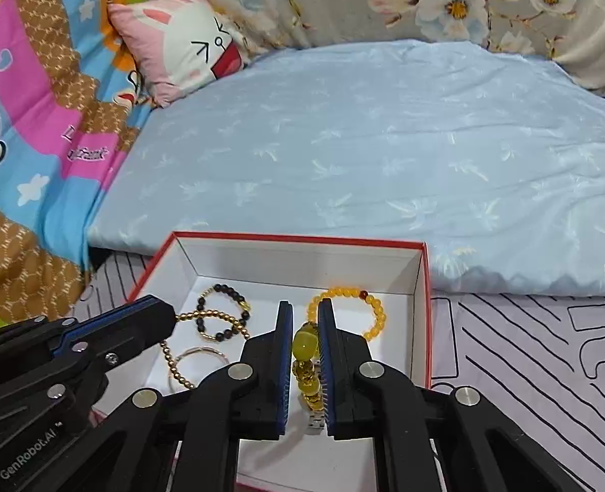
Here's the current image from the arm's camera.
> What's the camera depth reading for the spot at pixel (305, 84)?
The spot at pixel (305, 84) appears at a camera distance of 62.4 cm.
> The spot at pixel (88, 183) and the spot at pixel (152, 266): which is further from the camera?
When the spot at pixel (88, 183) and the spot at pixel (152, 266) are compared by camera distance, the farther is the spot at pixel (88, 183).
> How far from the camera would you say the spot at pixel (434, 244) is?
Looking through the camera, the spot at pixel (434, 244) is about 25.4 cm away.
